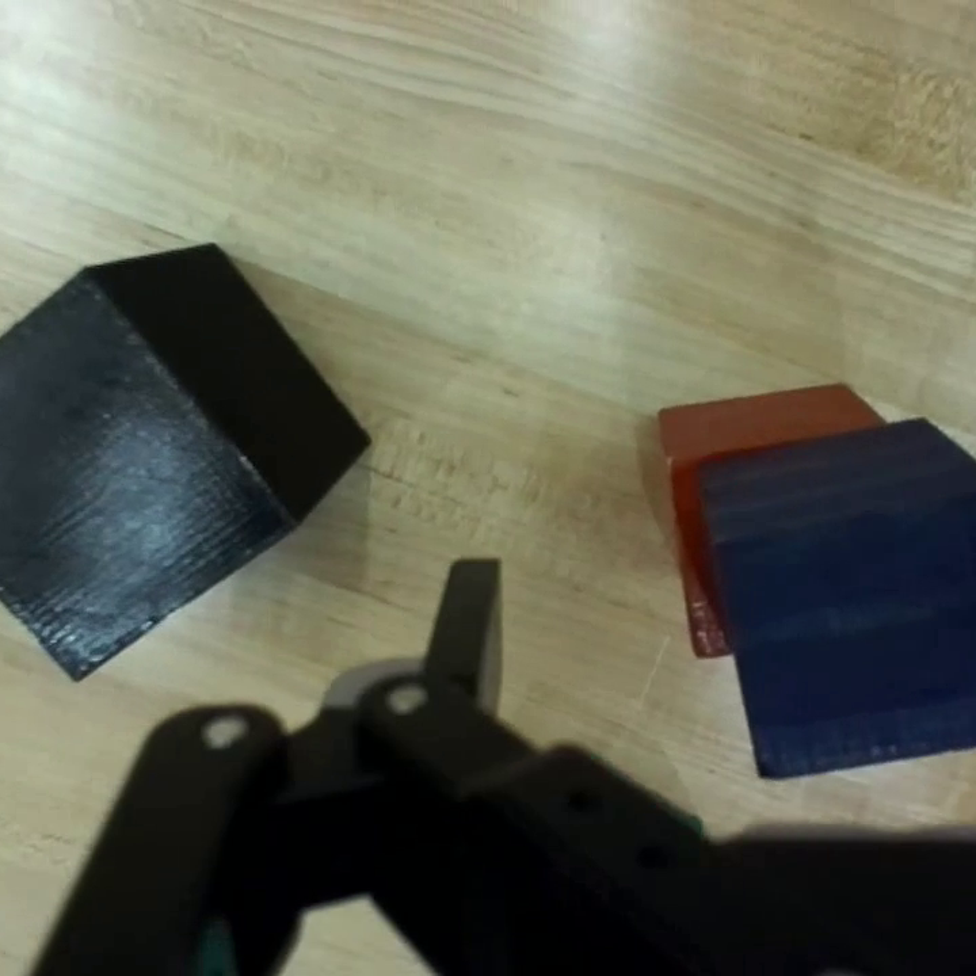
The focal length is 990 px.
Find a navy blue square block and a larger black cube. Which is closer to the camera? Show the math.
Navy blue square block: at (858, 523), depth ≈ 16.8 cm
Larger black cube: at (141, 435), depth ≈ 20.0 cm
Depths: 16.8 < 20.0
Closer to the camera: navy blue square block
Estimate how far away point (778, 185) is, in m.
0.248
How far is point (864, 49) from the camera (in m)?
0.240
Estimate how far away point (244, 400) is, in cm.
21.6
